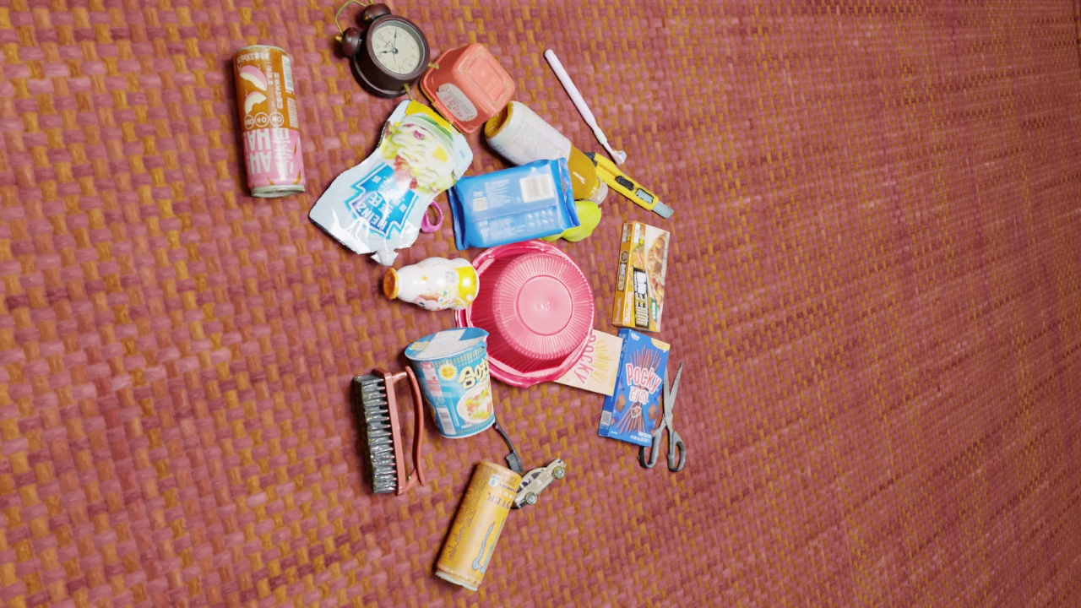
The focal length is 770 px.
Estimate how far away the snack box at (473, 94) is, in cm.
93.6
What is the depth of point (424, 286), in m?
0.877
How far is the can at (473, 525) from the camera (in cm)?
94.3
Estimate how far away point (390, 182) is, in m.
0.872
